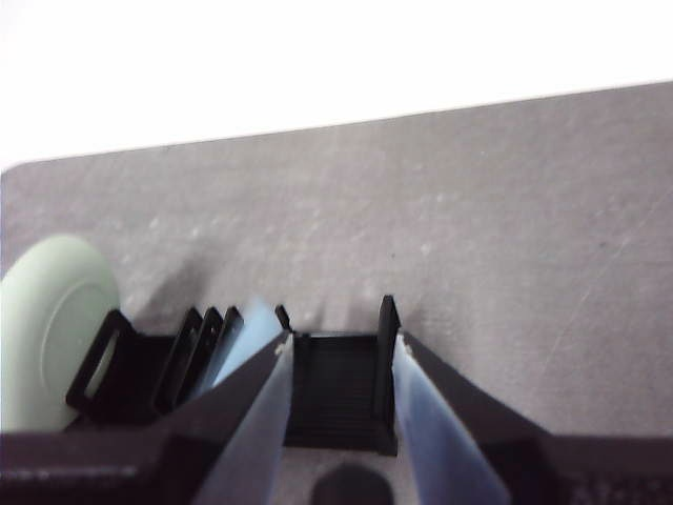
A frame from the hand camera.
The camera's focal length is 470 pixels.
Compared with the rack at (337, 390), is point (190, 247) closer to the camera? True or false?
false
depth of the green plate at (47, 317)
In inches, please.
16.0 in
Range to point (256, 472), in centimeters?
9.4 cm
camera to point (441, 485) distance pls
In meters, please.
0.093 m
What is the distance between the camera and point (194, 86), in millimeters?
771 mm
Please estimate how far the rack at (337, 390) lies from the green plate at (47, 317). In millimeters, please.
265 mm
